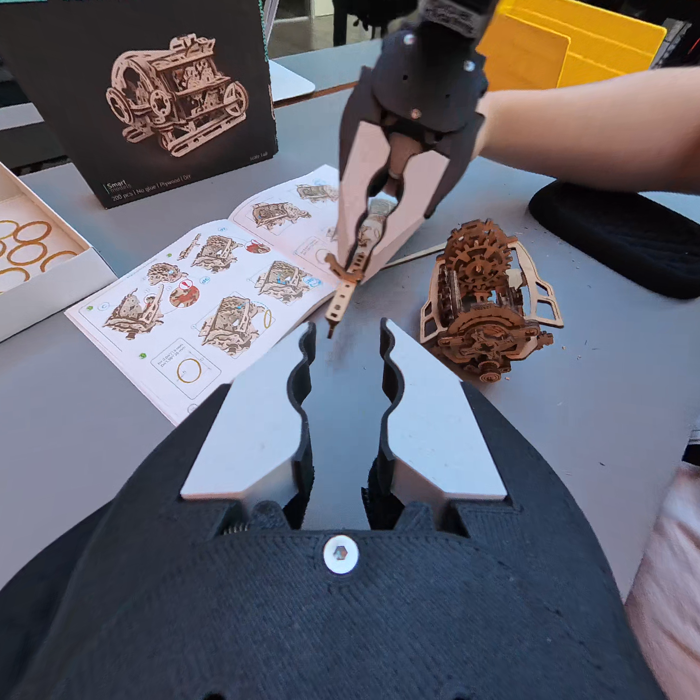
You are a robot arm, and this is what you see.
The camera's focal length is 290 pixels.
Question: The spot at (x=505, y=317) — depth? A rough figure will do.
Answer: 16cm

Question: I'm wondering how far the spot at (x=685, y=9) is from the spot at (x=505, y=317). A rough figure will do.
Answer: 185cm

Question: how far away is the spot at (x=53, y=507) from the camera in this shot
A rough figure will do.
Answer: 15cm

